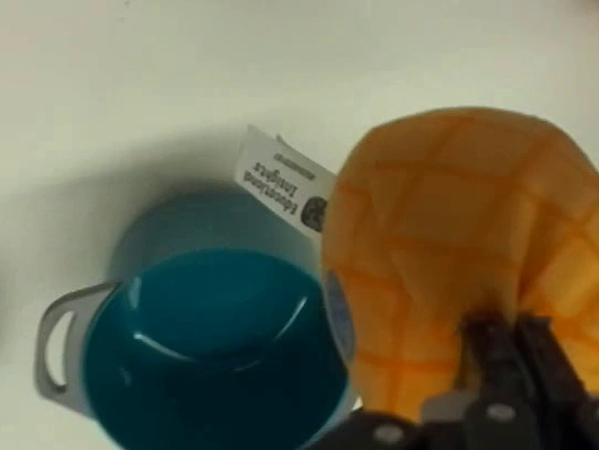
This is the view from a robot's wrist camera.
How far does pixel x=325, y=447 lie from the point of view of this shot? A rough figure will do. about 5 inches
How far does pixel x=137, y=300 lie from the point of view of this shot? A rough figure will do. about 16 inches
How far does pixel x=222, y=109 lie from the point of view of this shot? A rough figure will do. about 15 inches
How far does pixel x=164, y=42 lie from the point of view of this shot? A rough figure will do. about 14 inches
